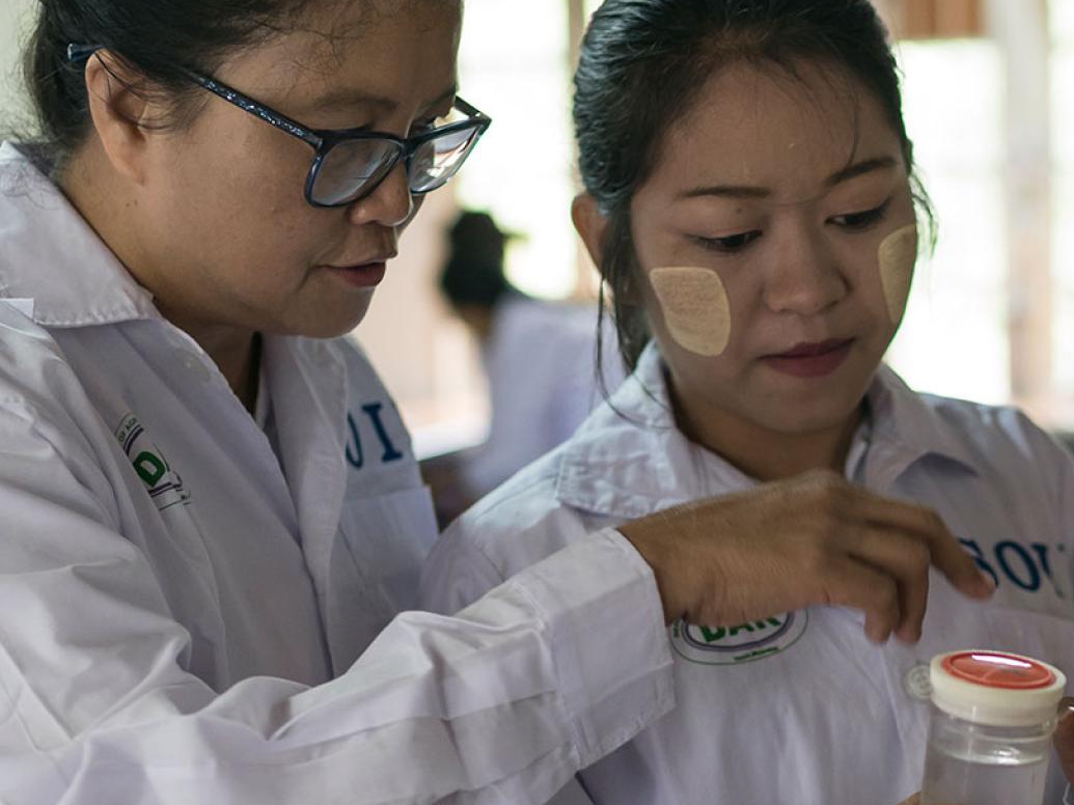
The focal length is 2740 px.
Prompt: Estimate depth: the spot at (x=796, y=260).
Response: The camera is 118.3 centimeters from the spot at (x=796, y=260).

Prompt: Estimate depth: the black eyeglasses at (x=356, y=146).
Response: The camera is 108.9 centimeters from the black eyeglasses at (x=356, y=146).

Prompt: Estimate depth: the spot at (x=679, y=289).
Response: The camera is 120.2 centimeters from the spot at (x=679, y=289).

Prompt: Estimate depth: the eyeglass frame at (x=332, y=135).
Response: The camera is 108.1 centimeters from the eyeglass frame at (x=332, y=135).

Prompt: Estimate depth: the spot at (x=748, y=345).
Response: The camera is 120.4 centimeters from the spot at (x=748, y=345).

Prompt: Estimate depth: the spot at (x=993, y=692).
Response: The camera is 96.9 centimeters from the spot at (x=993, y=692).

